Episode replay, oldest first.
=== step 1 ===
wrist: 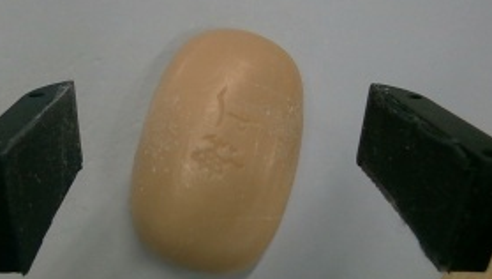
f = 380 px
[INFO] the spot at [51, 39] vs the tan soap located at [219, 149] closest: The tan soap located at [219, 149].
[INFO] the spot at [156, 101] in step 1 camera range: 13.9 centimetres.
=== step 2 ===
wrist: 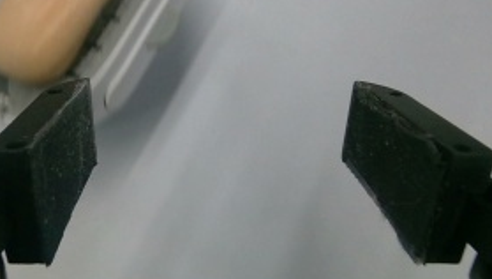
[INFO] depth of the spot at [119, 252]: 19.1 centimetres.
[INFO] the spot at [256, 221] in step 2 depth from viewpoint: 20.4 centimetres.
